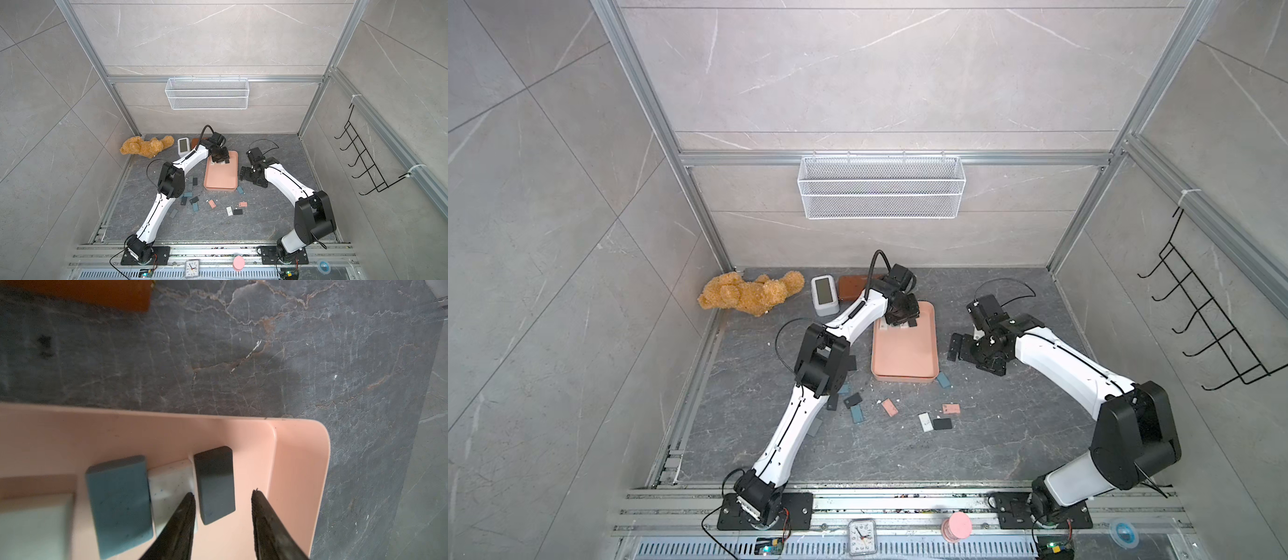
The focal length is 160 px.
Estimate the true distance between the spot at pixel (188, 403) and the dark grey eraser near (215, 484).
about 49 mm
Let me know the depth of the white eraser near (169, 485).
about 83 mm
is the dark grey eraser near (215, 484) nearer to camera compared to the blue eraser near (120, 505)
no
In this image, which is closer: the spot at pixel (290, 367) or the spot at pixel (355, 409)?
the spot at pixel (290, 367)
